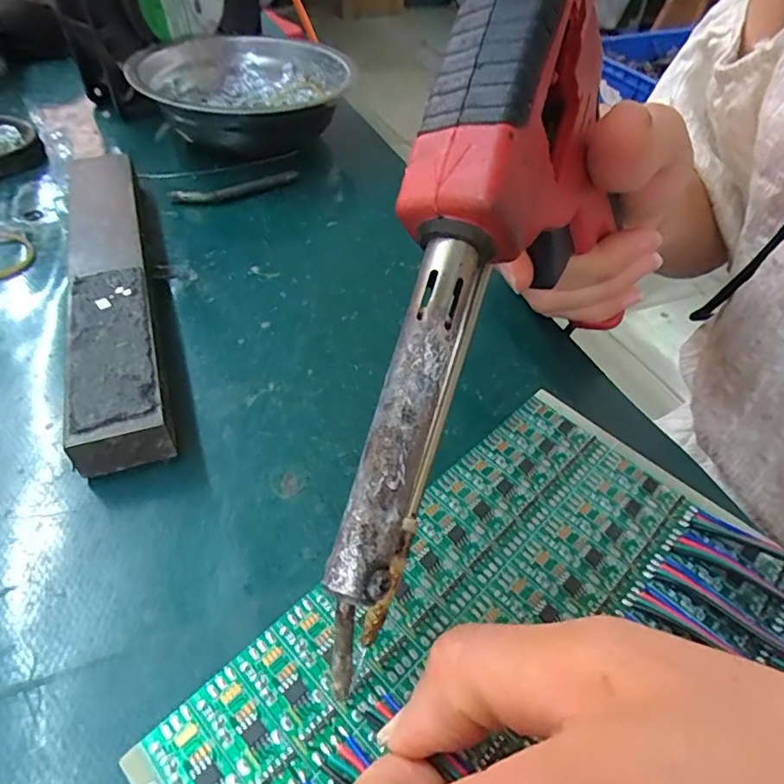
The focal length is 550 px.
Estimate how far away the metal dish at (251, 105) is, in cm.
33.3
